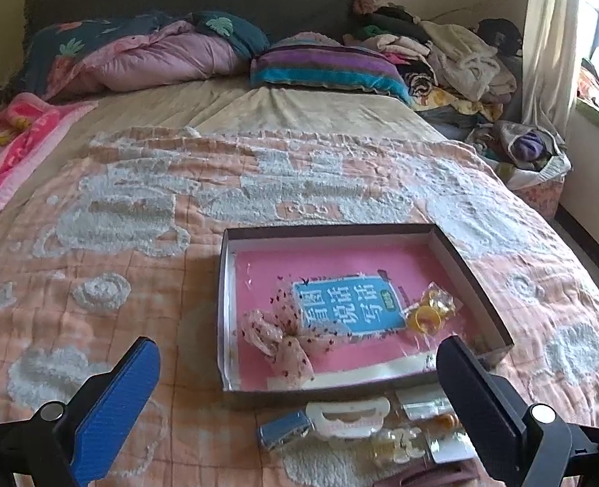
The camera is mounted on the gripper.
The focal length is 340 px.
the surface at 573,112 range from camera	50.8 inches
the surface at 229,124 to the surface at 254,52 straight line	22.7 inches
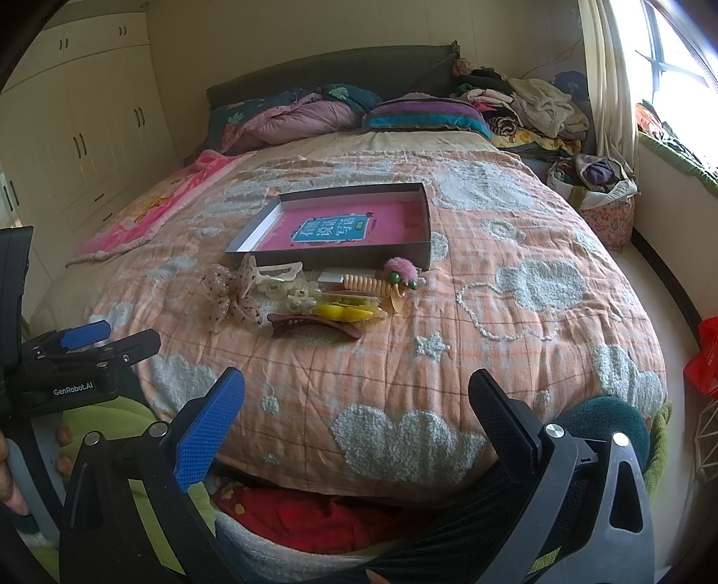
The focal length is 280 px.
the surface at 435,408 range from camera	8.9 inches
the surface at 222,214 to the surface at 361,269 straight line	18.2 inches
